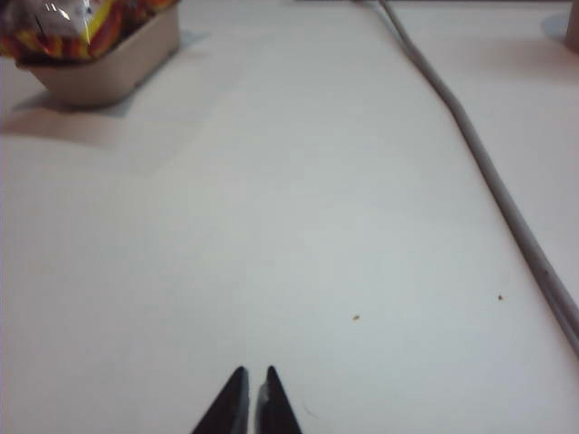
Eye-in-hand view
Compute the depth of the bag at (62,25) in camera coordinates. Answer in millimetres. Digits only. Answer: 334
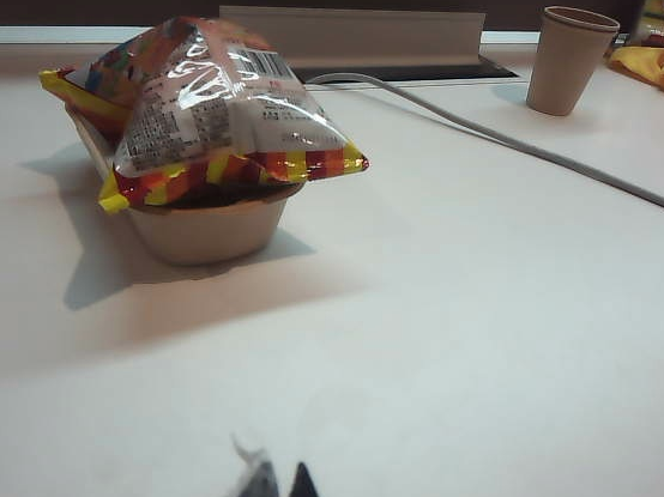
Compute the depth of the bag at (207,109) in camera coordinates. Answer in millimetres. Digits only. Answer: 275
